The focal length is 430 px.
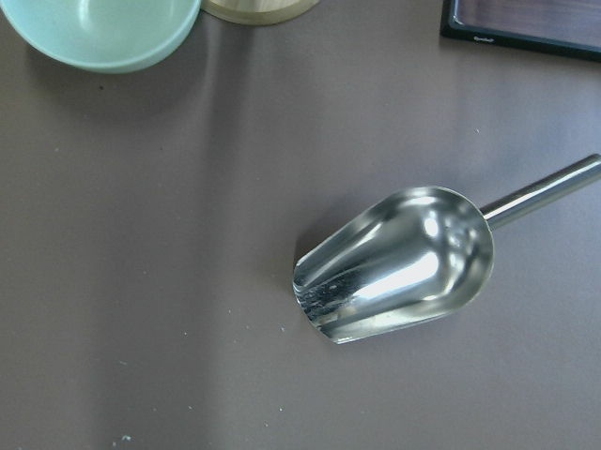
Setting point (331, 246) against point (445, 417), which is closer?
point (331, 246)

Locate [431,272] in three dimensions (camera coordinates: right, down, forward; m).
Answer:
(0.097, 0.037, 0.326)

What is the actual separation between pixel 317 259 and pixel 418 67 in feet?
0.581

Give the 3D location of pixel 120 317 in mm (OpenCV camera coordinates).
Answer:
(-139, 72, 333)

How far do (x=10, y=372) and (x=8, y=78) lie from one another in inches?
8.81

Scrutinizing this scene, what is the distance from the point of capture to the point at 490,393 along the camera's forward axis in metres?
0.354

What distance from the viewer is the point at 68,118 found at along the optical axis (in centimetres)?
33.2

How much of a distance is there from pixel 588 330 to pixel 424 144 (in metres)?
0.207

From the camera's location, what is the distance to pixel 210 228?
0.339 meters

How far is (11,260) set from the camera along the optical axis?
1.073ft

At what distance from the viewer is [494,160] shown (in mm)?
357

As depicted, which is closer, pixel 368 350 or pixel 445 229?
pixel 445 229

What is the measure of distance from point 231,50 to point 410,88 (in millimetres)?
147

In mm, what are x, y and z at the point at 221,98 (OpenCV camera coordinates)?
(-63, -98, 341)

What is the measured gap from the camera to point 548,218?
0.360 metres

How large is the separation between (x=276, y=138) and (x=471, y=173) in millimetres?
162

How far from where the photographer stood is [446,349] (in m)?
0.352

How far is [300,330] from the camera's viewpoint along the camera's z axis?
1.127 ft

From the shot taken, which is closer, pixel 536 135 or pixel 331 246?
pixel 331 246

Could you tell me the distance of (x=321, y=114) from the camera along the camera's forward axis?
0.347 meters

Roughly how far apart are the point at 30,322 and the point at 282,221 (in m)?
0.205
